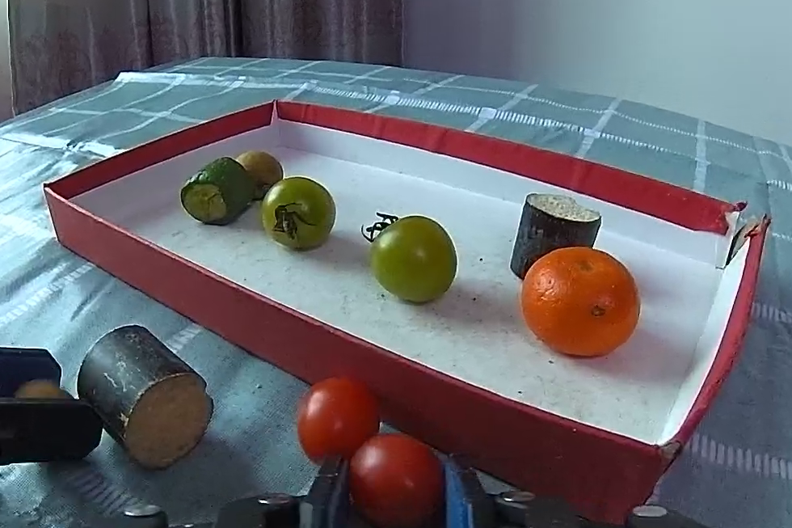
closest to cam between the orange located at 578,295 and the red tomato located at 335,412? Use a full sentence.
In the comparison between the orange located at 578,295 and the red tomato located at 335,412, the closer to the camera is the red tomato.
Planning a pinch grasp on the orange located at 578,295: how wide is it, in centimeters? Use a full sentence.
The true width of the orange located at 578,295 is 4 centimeters.
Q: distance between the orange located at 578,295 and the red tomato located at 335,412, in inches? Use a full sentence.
Measured in 3D, the distance from the orange located at 578,295 to the red tomato located at 335,412 is 4 inches.
